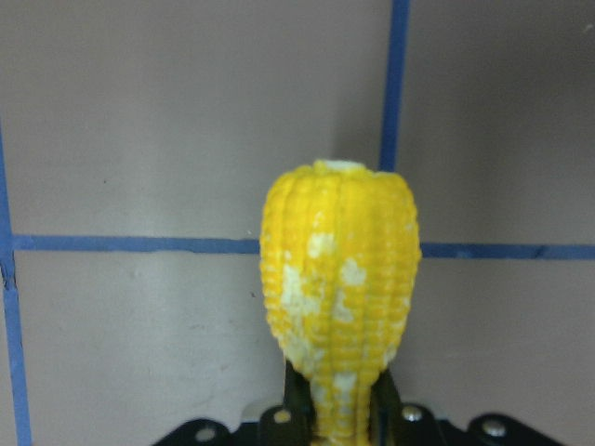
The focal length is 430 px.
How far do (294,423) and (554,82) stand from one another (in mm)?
253

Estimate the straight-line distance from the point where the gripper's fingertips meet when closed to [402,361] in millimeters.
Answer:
146

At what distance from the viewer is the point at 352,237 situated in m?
0.123

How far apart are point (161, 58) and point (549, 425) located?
353mm

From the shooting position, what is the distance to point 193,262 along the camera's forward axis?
277mm

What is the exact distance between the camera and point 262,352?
0.947 feet

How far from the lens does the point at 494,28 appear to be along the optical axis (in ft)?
0.826

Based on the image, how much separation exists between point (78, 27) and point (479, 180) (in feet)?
0.841

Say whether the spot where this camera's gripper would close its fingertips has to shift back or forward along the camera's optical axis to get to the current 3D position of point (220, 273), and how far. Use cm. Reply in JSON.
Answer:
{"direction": "forward", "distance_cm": 11.8}

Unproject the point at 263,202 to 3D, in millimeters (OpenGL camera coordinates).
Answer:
(-23, 14, -270)

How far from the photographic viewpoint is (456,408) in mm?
297

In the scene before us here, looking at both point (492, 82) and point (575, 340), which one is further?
point (575, 340)

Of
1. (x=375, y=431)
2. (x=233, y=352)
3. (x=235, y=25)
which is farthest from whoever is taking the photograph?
(x=233, y=352)

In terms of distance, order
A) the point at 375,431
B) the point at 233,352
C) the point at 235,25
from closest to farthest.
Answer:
the point at 375,431
the point at 235,25
the point at 233,352

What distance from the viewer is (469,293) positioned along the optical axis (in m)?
0.282

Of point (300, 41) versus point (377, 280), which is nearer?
point (377, 280)

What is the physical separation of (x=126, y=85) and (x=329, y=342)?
20.7cm

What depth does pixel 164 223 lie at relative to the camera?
27.2 centimetres

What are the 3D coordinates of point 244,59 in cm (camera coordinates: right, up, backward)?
(-3.3, 9.8, -25.4)

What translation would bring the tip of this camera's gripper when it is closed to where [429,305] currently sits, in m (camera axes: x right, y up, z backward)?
(0.073, 0.005, -0.123)

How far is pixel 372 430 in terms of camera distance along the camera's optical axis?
10.6 cm

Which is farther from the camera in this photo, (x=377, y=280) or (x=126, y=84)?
(x=126, y=84)

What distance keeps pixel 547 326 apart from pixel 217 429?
0.259 meters

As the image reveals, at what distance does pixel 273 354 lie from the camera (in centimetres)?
28.9

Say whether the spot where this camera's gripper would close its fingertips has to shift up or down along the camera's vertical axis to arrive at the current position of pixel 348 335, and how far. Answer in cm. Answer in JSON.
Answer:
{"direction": "up", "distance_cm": 2.4}

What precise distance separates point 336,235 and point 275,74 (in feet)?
0.537

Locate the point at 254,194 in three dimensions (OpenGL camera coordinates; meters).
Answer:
(-0.028, 0.019, -0.269)
